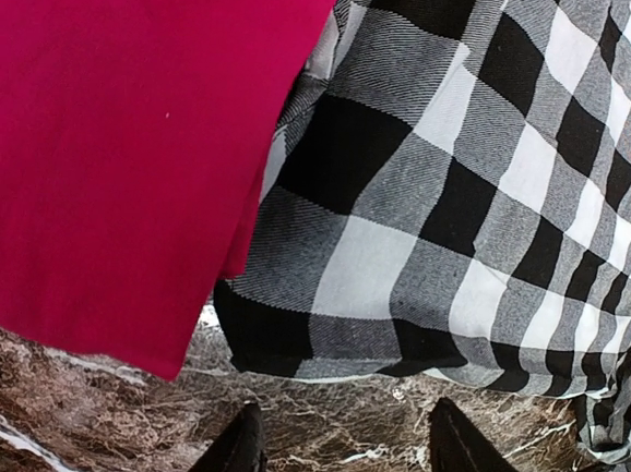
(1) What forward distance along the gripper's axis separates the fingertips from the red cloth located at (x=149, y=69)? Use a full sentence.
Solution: Along where the gripper points, the separation between its tips and the red cloth located at (x=149, y=69) is 2.2 cm.
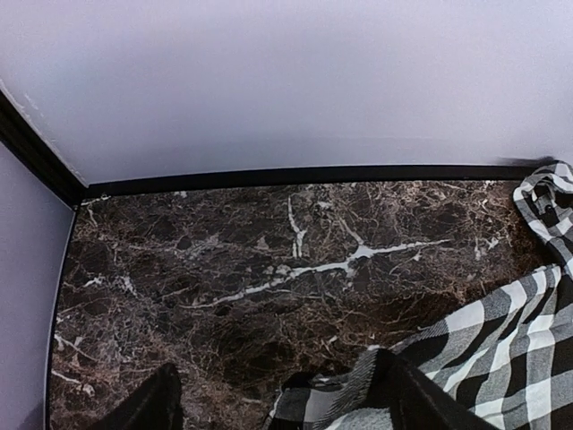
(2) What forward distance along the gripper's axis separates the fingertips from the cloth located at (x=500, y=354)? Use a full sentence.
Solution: Along where the gripper points, the separation between its tips and the cloth located at (x=500, y=354) is 8.9 cm.
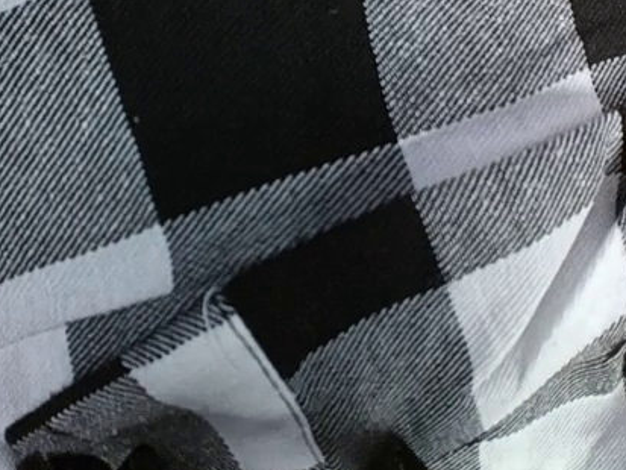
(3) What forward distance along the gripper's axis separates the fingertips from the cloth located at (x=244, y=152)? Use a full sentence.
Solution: Along where the gripper points, the separation between its tips and the cloth located at (x=244, y=152) is 0.6 cm.
